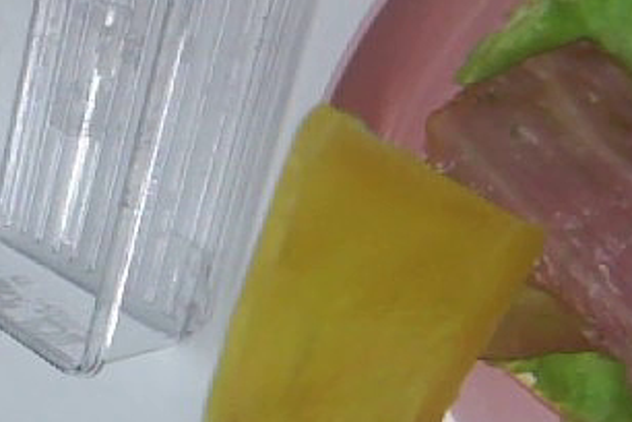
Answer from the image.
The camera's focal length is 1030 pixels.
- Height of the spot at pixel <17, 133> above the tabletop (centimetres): 0
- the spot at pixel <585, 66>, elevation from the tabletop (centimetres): 3
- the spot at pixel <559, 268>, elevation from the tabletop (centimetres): 3
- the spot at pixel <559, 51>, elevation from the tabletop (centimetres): 3
